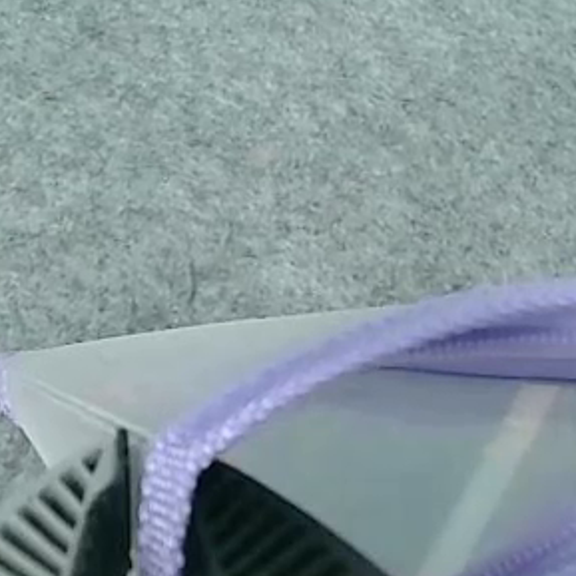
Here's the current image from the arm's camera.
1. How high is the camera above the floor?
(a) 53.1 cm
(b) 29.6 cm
b
